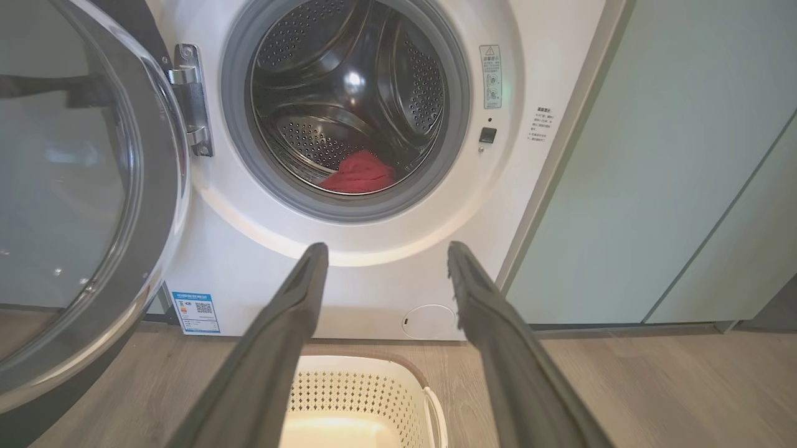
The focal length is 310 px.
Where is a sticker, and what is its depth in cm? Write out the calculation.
Location: (490, 51)
Edges: (489, 45), (494, 108)
Size in the image = sqrt((494 - 489)**2 + (108 - 45)**2) = 63 px
True size ~ 8.0 cm
Depth = focal length * true size / size in the image = 310 * 8.0 / 63 = 39.4 cm
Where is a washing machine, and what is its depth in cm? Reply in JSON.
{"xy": [471, 86], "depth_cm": 41.1}
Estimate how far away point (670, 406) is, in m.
0.64
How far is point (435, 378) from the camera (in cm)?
62.5
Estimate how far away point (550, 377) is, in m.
0.06
